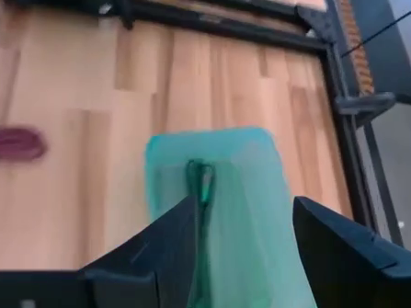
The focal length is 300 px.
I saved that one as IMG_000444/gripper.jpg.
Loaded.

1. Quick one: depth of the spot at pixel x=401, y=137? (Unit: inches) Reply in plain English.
Around 66.3 inches.
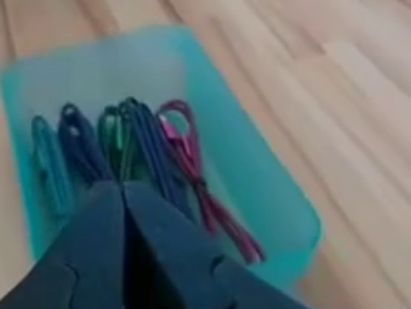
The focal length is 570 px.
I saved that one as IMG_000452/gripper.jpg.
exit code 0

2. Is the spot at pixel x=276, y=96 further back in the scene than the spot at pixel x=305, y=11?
No.
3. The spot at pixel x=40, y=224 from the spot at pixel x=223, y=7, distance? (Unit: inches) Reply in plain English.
About 10.5 inches, straight-line.
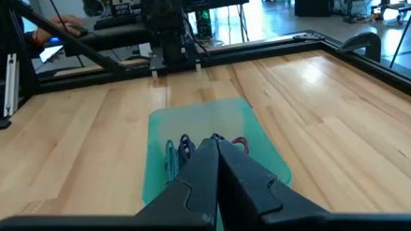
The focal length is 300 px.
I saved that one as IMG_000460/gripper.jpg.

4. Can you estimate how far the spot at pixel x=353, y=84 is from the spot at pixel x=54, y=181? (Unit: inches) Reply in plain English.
Just about 20.1 inches.
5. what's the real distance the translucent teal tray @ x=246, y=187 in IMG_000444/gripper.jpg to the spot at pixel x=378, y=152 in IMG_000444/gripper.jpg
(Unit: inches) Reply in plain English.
About 60.6 inches apart.
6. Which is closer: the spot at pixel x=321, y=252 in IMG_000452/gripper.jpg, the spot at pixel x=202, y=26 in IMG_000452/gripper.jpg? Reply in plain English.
the spot at pixel x=321, y=252 in IMG_000452/gripper.jpg
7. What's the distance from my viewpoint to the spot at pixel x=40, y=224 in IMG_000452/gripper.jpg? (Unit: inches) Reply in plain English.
About 12.9 inches.
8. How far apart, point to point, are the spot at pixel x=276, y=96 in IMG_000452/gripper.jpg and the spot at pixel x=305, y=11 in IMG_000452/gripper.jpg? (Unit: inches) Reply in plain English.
The distance is about 4.5 inches.
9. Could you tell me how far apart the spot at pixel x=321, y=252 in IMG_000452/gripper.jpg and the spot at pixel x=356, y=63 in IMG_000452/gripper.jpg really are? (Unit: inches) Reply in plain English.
Straight line: 6.8 inches.
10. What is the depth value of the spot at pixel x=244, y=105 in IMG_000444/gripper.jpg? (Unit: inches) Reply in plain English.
Somewhere near 14.9 inches.
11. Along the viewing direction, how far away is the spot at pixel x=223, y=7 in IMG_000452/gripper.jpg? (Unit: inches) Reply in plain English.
About 19.8 inches from the camera.
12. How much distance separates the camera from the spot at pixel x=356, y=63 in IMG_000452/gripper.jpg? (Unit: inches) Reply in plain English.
Roughly 17.7 inches.
